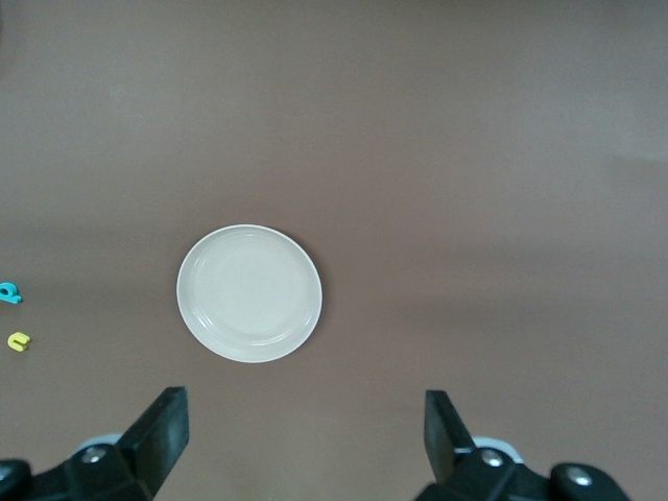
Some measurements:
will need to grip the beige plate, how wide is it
Roughly 20 centimetres

